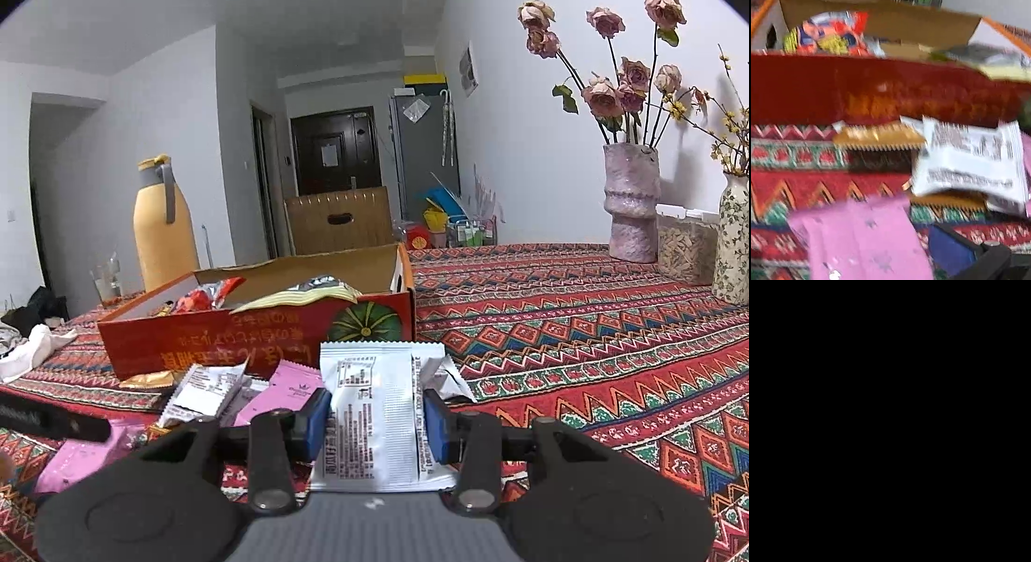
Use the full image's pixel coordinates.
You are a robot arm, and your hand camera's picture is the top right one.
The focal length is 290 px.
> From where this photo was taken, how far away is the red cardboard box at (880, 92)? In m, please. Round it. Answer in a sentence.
Seen from the camera, the red cardboard box at (880, 92) lies at a depth of 0.23 m.
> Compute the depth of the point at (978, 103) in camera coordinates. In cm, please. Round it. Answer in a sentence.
The distance from the camera to the point at (978, 103) is 26 cm.
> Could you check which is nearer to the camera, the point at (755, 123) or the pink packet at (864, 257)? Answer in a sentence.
Weighing the point at (755, 123) against the pink packet at (864, 257) for camera distance, the nearer is the pink packet at (864, 257).
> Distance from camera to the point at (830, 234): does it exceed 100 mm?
yep
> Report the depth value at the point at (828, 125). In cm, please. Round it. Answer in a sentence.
The estimated depth of the point at (828, 125) from the camera is 25 cm.
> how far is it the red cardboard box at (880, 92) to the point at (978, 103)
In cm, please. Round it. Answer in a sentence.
The distance separating the red cardboard box at (880, 92) and the point at (978, 103) is roughly 9 cm.
